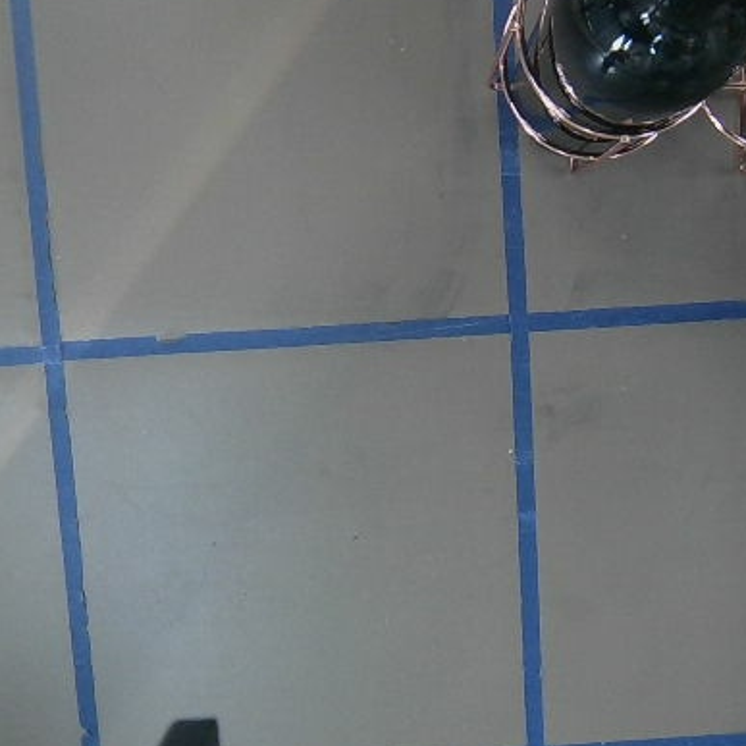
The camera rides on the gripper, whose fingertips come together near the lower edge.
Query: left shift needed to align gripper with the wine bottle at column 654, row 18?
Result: No.
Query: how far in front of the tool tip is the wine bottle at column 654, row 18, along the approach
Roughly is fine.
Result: 14 centimeters.
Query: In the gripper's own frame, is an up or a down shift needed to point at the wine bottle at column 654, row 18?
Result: Up.
